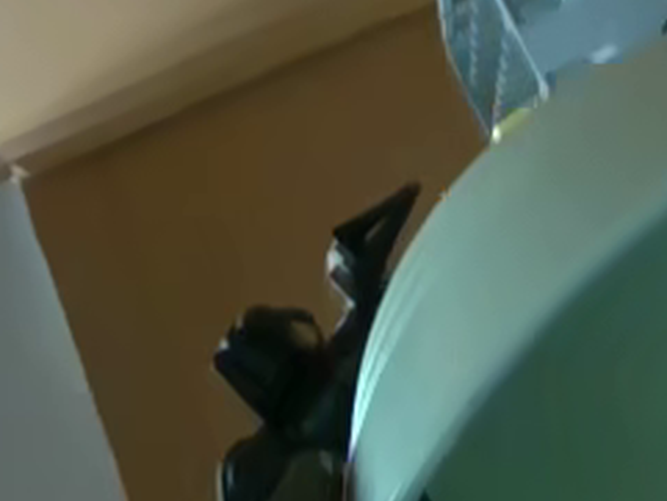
Between pixel <607, 350> and pixel <244, 222>, the nearer to the camera turns out to be pixel <607, 350>.
Taking depth into account, pixel <607, 350> and pixel <275, 267> are 106 centimeters apart.
Measured point to point, pixel <325, 413> and pixel <244, 222> are 54 centimeters apart.
